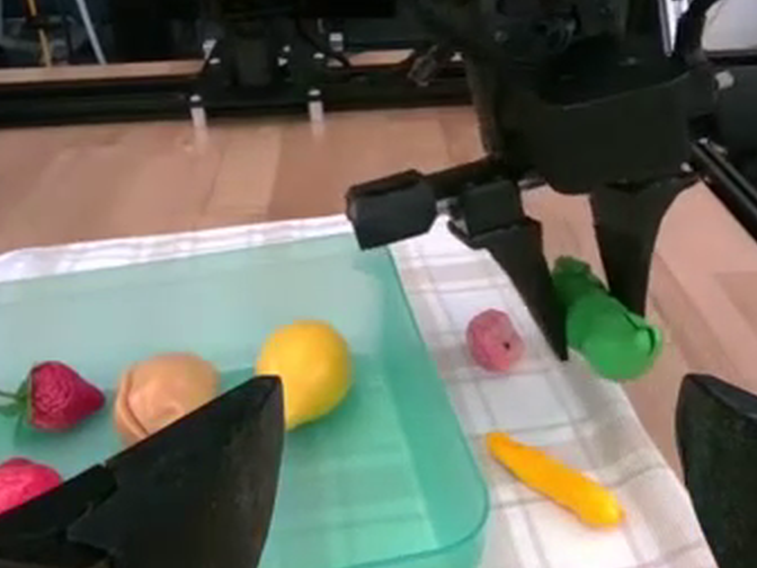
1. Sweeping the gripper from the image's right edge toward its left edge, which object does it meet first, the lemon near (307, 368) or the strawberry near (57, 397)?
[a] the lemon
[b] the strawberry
[a] the lemon
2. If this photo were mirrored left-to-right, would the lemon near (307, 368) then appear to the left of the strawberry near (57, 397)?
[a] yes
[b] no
[a] yes
